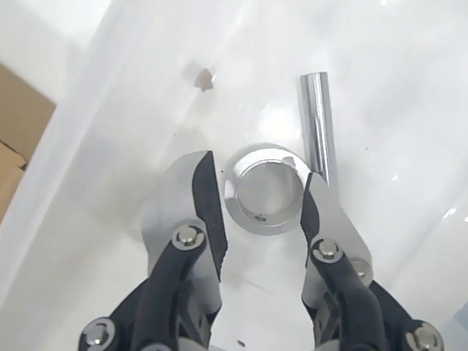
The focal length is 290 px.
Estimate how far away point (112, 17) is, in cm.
15.1
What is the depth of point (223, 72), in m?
0.159
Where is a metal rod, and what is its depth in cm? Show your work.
Position in the image: (314, 110)
Opposite edges: (303, 135), (332, 132)
Apparent size = √((332 − 303)² + (135 − 132)²) = 29 px
Actual size ≈ 1.7 cm
Distance = focal length × actual size ÷ apparent size = 290 × 1.7 ÷ 29 = 17.0 cm
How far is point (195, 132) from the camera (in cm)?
16.8
